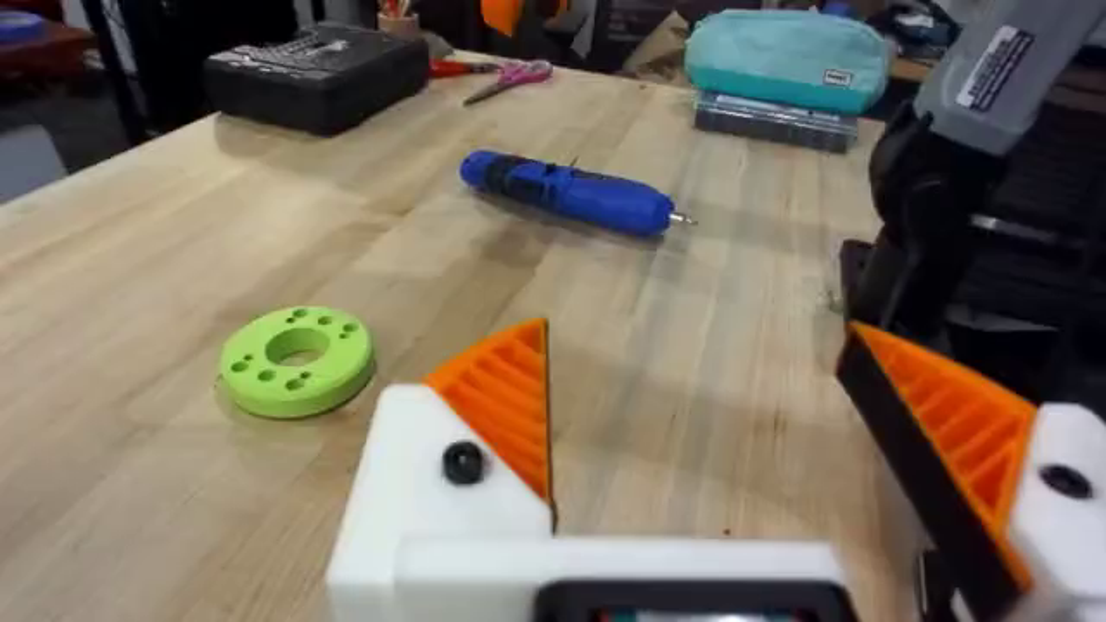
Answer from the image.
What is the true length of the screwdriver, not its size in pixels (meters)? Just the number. 0.225
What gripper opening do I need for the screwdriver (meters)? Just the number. 0.048
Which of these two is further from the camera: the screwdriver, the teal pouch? teal pouch
